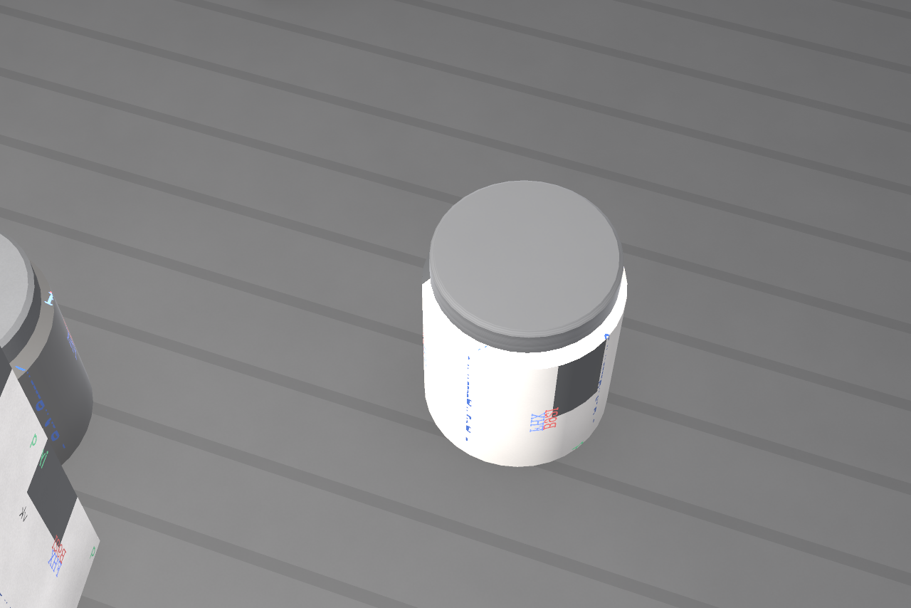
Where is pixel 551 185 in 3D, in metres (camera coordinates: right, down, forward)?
(0.039, -0.048, 0.549)

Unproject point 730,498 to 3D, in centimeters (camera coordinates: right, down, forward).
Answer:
(12.0, 8.5, 58.9)

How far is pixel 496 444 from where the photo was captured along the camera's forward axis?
1.891 feet

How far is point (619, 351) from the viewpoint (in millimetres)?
631

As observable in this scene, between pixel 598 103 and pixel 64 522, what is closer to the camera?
pixel 64 522

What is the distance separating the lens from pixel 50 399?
21.94 inches

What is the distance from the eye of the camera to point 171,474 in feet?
1.95

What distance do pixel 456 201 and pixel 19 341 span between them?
9.48 inches

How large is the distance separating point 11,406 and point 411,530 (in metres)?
0.19

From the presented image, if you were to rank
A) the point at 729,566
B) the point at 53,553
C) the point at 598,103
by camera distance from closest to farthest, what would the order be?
the point at 53,553 < the point at 729,566 < the point at 598,103

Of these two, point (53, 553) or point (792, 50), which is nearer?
point (53, 553)

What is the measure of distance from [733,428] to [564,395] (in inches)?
4.10

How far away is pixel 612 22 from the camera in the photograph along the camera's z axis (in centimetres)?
75.4

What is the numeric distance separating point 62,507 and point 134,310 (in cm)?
14.1

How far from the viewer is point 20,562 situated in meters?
0.49

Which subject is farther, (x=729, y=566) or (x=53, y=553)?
(x=729, y=566)

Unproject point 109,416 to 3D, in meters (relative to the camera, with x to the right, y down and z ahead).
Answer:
(-0.157, 0.051, 0.610)

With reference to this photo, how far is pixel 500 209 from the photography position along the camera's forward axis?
0.54 m

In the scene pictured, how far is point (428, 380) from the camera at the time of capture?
585 millimetres

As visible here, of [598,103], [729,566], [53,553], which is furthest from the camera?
[598,103]

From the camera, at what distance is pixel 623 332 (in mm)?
637

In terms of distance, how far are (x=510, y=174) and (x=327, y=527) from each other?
214 millimetres

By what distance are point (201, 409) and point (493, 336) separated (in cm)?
16.7
